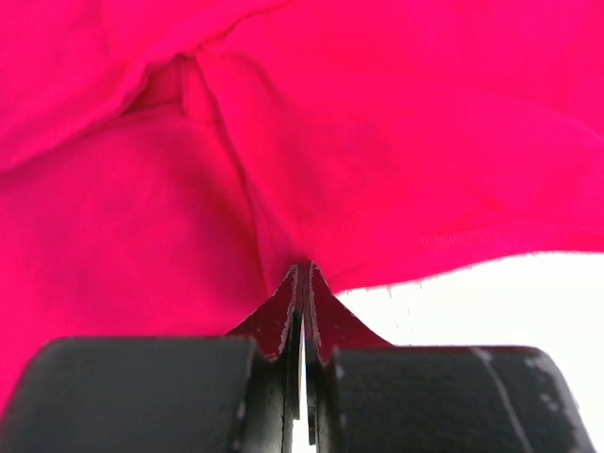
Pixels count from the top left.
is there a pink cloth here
yes
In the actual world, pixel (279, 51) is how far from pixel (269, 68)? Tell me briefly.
That's roughly 0.8 cm.
